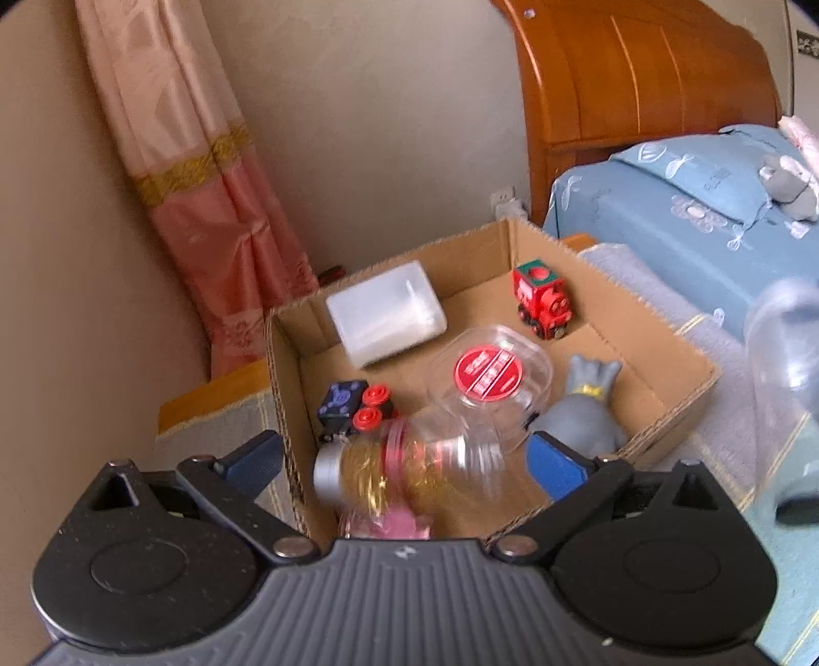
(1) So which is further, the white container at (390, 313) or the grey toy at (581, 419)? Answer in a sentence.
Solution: Between the white container at (390, 313) and the grey toy at (581, 419), the one lying at greater depth is the white container.
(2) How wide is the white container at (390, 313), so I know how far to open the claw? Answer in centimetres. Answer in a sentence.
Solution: The true width of the white container at (390, 313) is 8.3 cm.
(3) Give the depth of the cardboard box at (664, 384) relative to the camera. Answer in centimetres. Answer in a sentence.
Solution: From the viewpoint of this photo, the cardboard box at (664, 384) is 22.5 cm away.
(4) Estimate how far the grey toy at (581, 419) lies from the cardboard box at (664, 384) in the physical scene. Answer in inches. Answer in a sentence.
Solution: From the cardboard box at (664, 384) to the grey toy at (581, 419) it is 3.4 in.
